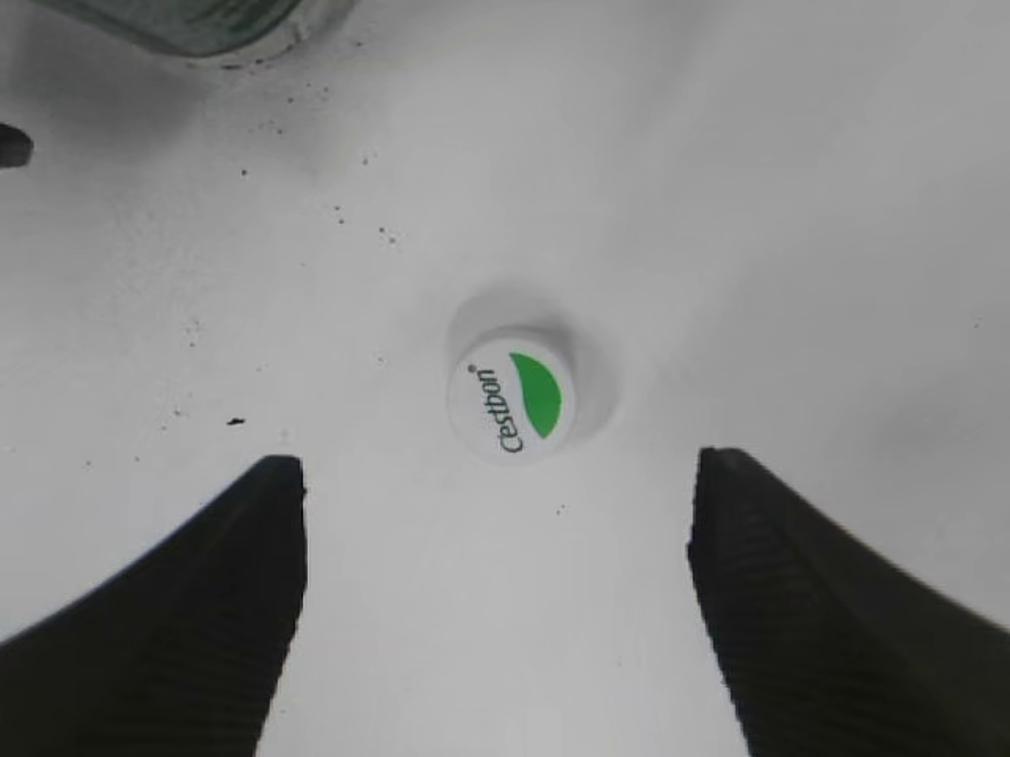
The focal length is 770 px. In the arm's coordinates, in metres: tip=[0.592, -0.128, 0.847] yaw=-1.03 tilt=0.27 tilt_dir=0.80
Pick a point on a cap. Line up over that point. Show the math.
Cap: pixel (513, 393)
Going straight down, the gripper lands at: (514, 421)
Gap right in the image ≈ -0.001 m
Gap up in the image ≈ 0.006 m
Image right, in the arm's axes = (cos(yaw), sin(yaw)) = (cos(-1.03), sin(-1.03)) = (0.515, -0.857)
Image up, in the arm's axes = (-sin(yaw), cos(yaw)) = (0.857, 0.515)
Move = gap right * image right + gap up * image up = -0.001 * (0.515, -0.857) + 0.006 * (0.857, 0.515) = (0.005, 0.004) m
New position = tip + move = (0.592, -0.128) + (0.005, 0.004) = (0.597, -0.124) m
Distance to move = sqrt(0.005^2 + 0.004^2) = 0.006 m
Lined up before the move (within 0.02 m)? 0.006 < 0.02, so yes
